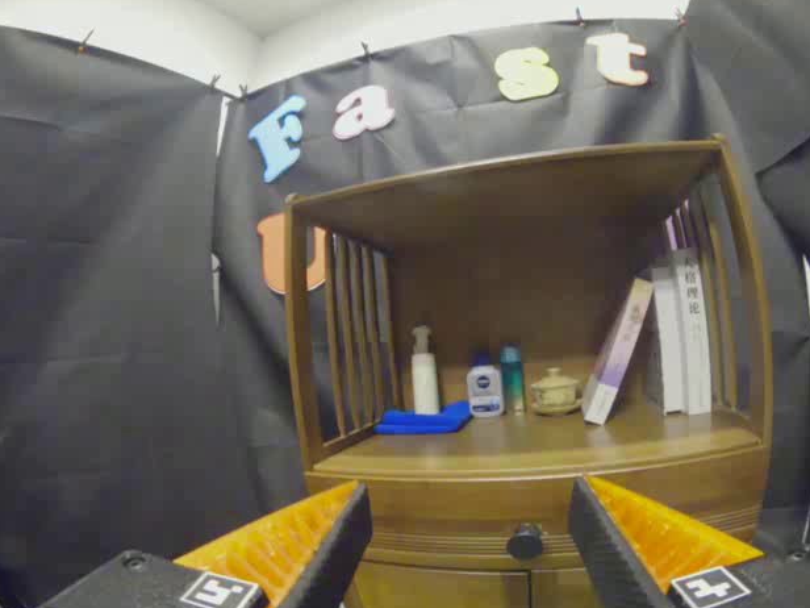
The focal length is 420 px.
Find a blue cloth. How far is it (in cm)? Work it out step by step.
Pixel: (401, 424)
Edges: (374, 427), (470, 414)
Size in the image = sqrt((470 - 374)^2 + (427 - 414)^2) = 97 px
Actual size: about 16.3 cm
Depth = focal length * actual size / size in the image = 420 * 16.3 / 97 = 70.6 cm
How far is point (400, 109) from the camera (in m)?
1.358
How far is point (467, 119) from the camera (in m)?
1.325
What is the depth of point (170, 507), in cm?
82.2
